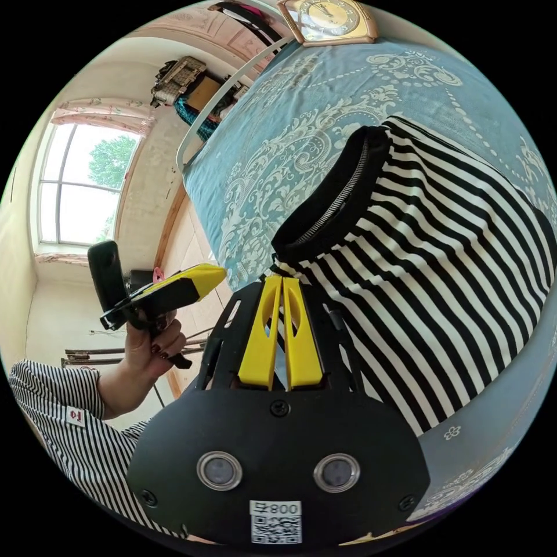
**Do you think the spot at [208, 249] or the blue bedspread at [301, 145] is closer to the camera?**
Of the blue bedspread at [301, 145] and the spot at [208, 249], the one nearer the lens is the blue bedspread at [301, 145].

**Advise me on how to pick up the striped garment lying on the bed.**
Pinch a fold of the fabric gently and lift it slowly so that it doesn't stretch or snag.

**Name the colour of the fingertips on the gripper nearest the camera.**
The gripper's fingertips are yellow.

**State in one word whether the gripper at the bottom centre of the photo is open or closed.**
Closed

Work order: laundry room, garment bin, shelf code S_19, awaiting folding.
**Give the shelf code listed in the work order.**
The shelf code listed is S_19.

